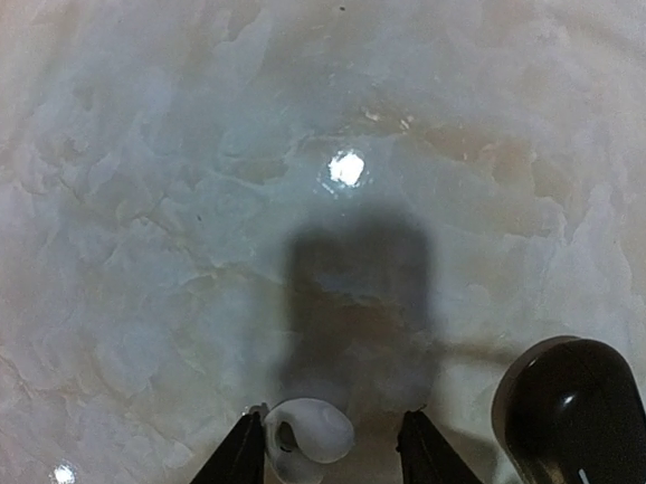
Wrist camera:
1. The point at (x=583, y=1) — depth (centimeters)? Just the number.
8.7
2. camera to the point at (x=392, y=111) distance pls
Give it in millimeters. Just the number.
94
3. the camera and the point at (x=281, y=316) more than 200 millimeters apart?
nope
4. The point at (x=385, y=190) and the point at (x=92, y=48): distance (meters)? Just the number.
0.106
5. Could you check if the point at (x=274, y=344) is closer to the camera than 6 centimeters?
nope
